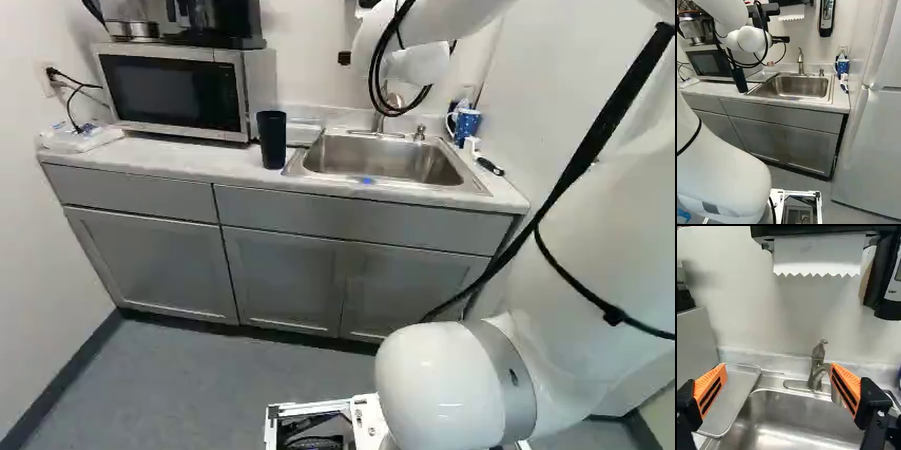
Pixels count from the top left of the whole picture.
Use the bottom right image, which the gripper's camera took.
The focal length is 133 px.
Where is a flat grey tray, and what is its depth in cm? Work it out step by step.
Pixel: (731, 399)
Endpoints: (712, 437), (742, 371)
Size in pixels = √((742 − 712)² + (437 − 371)²) = 72 px
Actual size ≈ 29.9 cm
Distance = focal length × actual size ÷ size in pixels = 133 × 29.9 ÷ 72 = 55.2 cm
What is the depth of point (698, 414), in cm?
12.0
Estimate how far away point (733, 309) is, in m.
0.617
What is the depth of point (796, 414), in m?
0.565
